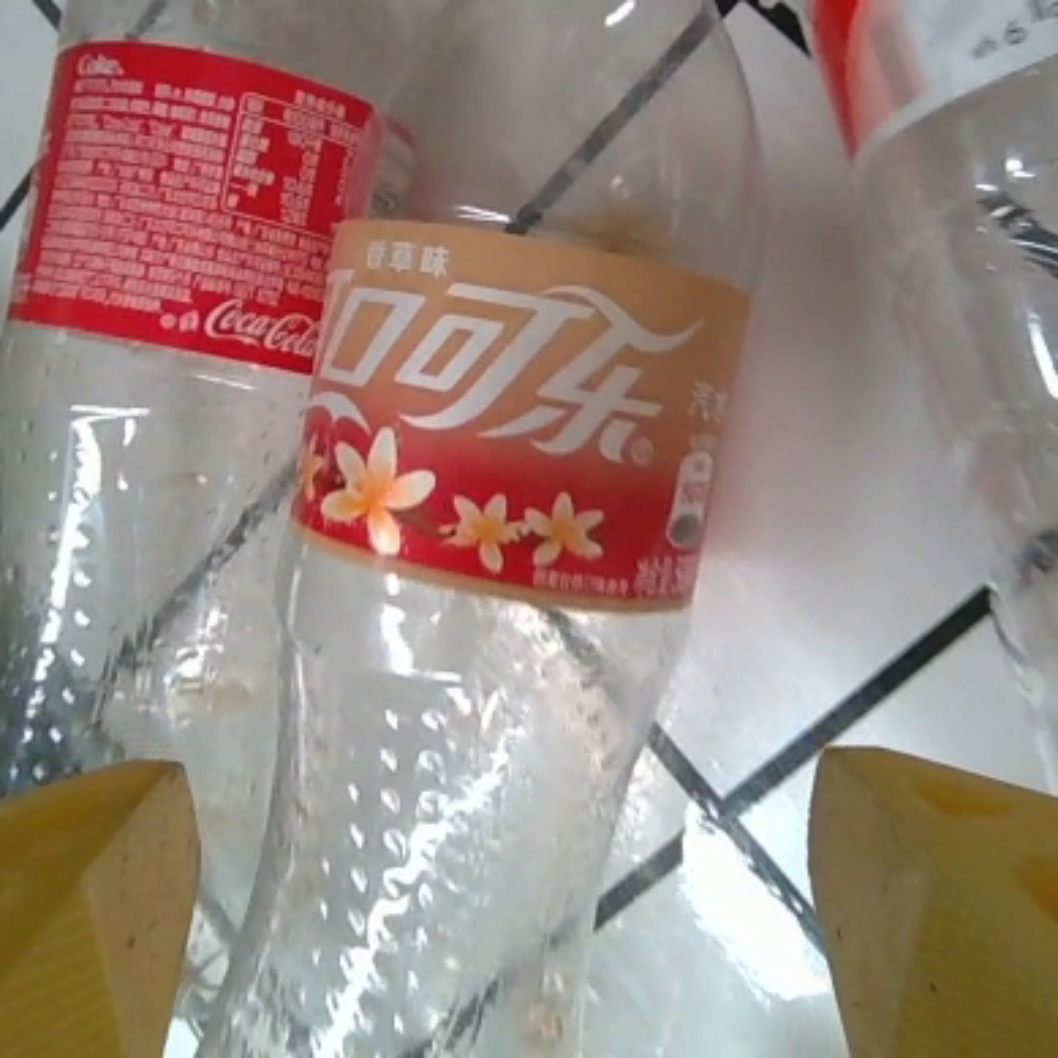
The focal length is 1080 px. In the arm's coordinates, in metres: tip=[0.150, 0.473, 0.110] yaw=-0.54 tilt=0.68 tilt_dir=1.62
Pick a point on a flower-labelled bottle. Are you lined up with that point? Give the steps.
Flower-labelled bottle: pixel (518, 433)
Going straight down, the gripper lands at: (733, 663)
Error right in the image: about -0.012 m
Error up in the image: about 0.036 m
Image right, in the arm's axes = (cos(yaw), sin(yaw)) = (cos(-0.54), sin(-0.54)) = (0.858, -0.514)
Image up, in the arm's axes = (-sin(yaw), cos(yaw)) = (0.514, 0.858)
Move = error right * image right + error up * image up = -0.012 * (0.858, -0.514) + 0.036 * (0.514, 0.858) = (0.008, 0.037) m
New position = tip + move = (0.150, 0.473) + (0.008, 0.037) = (0.158, 0.510) m
Length of the move = sqrt(0.008^2 + 0.037^2) = 0.038 m
Lined up (within 0.02 m)? 0.038 >= 0.02, so no
